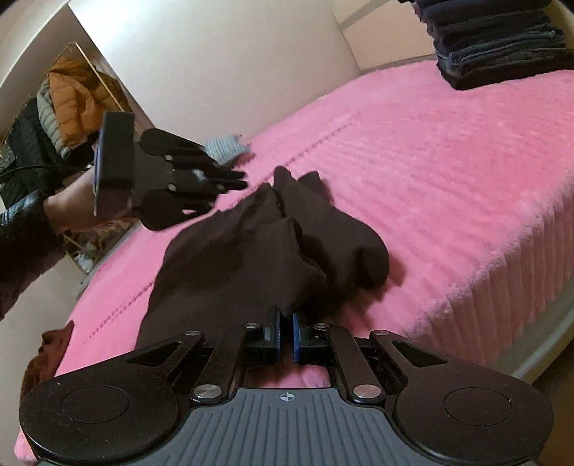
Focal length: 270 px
The camera sees the spot at column 457, row 227 at a depth of 16.5 cm.
The actual distance between the spot at column 358, row 354 and the spot at column 84, row 273 is close to 265.5 cm.
The straight-line distance between the spot at column 71, row 190 and the spot at column 266, row 430 is 30.5 cm.
Of the spot at column 358, row 354 and the spot at column 249, row 21, nearest the camera position is the spot at column 358, row 354.
The spot at column 266, row 430 is at a depth of 4.3 cm.
In this image, the depth of the spot at column 458, row 334 is roughly 13.5 cm.
